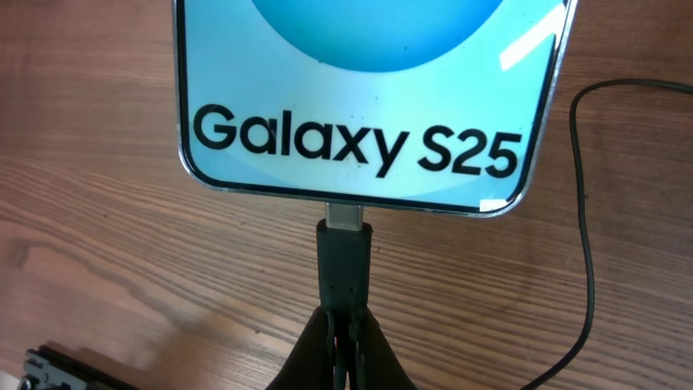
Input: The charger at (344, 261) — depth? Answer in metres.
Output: Somewhere near 0.081 metres.
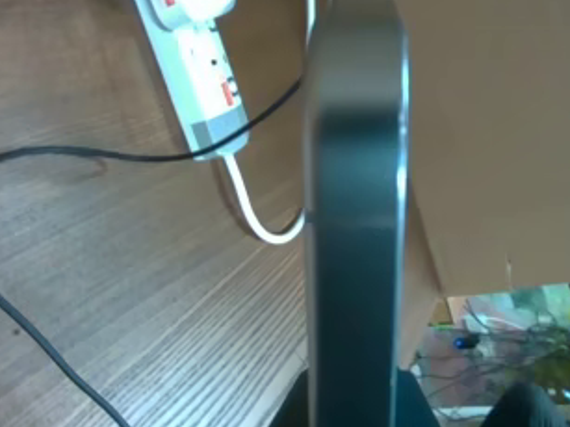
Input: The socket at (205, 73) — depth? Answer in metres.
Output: Somewhere near 0.467 metres.
